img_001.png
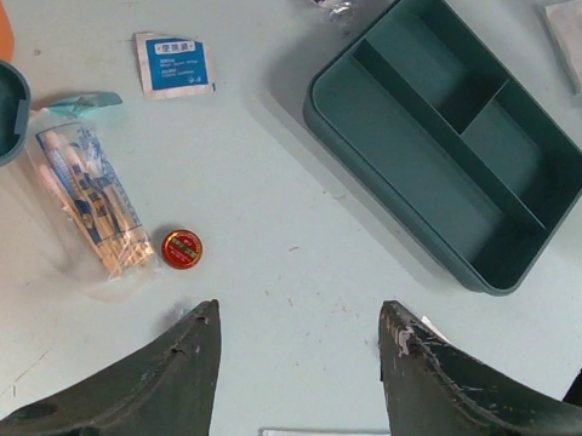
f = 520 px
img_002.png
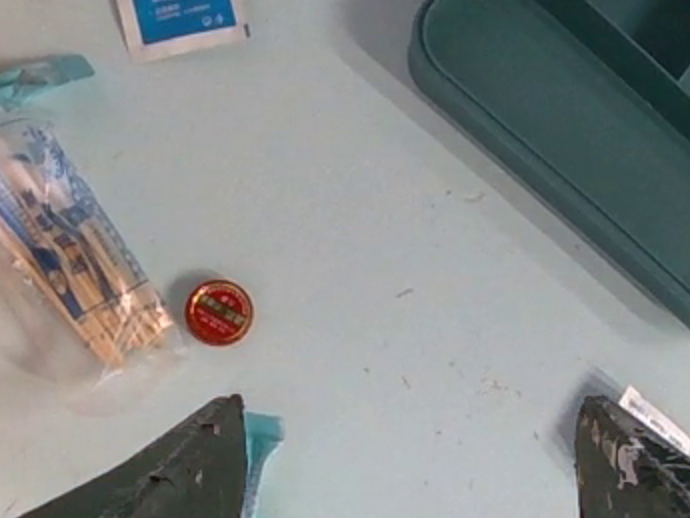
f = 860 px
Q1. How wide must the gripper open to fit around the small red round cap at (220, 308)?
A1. Approximately 2.7 cm.

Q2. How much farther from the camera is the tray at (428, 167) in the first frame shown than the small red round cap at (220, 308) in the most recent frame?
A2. 7.6 cm.

